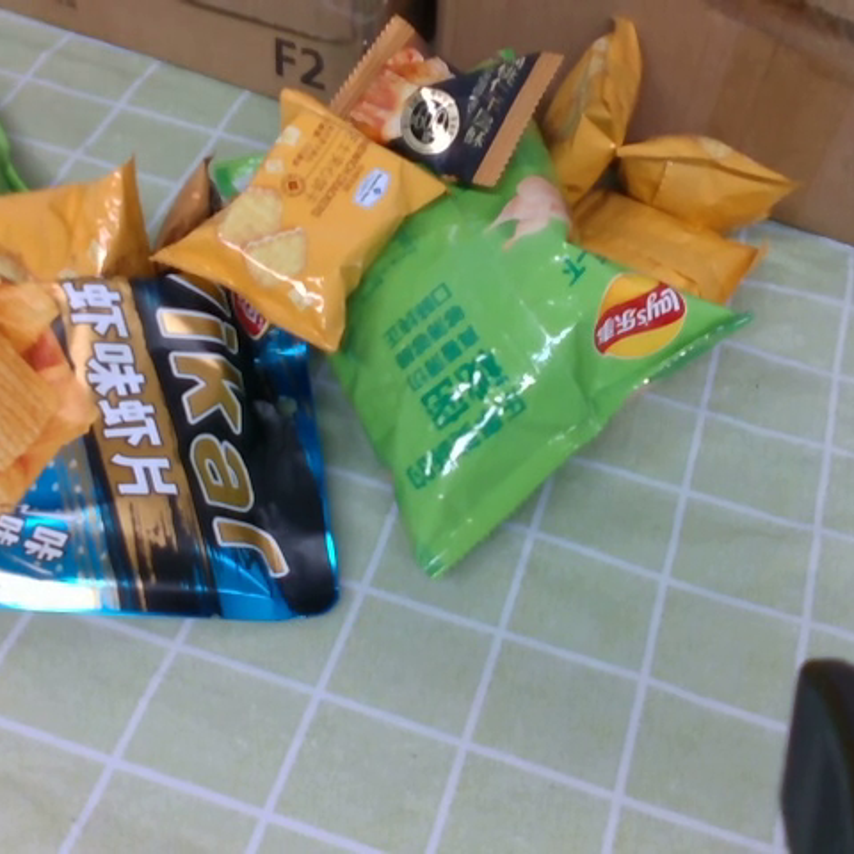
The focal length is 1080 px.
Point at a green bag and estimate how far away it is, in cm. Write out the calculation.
Location: (500, 354)
Edge pixels: (405, 224), (586, 443)
Size in pixels = √((586 - 405)² + (443 - 224)²) = 284 px
Real size ≈ 10.0 cm
Depth = focal length · real size / size in pixels = 1080 · 10.0 / 284 = 38.0 cm
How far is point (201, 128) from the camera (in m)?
0.501
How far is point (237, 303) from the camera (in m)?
0.386
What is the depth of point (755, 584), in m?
0.378
